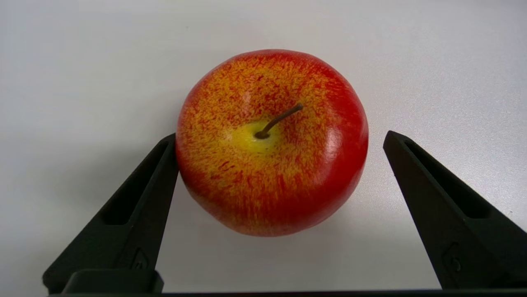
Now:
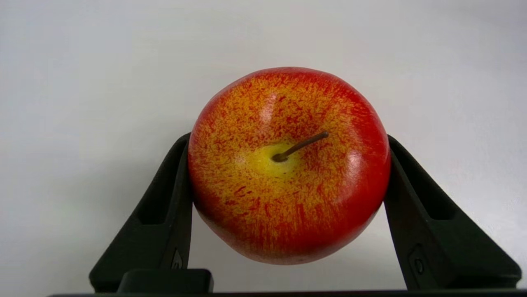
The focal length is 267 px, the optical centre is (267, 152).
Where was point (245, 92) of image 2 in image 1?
moved
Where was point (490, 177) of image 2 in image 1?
[465, 126]
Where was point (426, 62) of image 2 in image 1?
out of view
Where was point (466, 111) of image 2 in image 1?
[438, 52]
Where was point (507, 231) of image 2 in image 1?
[482, 185]
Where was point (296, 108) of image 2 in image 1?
moved
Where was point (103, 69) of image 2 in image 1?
[0, 17]
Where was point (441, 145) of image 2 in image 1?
[412, 93]
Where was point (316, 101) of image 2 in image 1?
moved
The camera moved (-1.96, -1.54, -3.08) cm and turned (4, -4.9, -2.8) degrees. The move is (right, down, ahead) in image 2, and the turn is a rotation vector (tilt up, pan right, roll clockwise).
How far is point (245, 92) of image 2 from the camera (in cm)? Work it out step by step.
Match in image 1: it moved, so can't triangulate
Depth by eye ≈ 9.3 cm
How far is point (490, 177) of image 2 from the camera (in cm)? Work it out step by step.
Match in image 1: (465, 126)
Lens distortion: small
Without the rotation = (465, 126) rotated by (-4, 4.9, 2.8) degrees = (503, 154)
Parallax in y = 154 - 177 = -23 px
Pixels from centre = 154 - 152 = 2 px
Depth = (focal length · move down - pixels from centre · move ahead) / parallax = (267 · (-1.54) - 2 · (-3.08)) / (-23) = (-411.18 - (-6.16)) / (-23) = -405.02 / (-23) = 17.6 cm
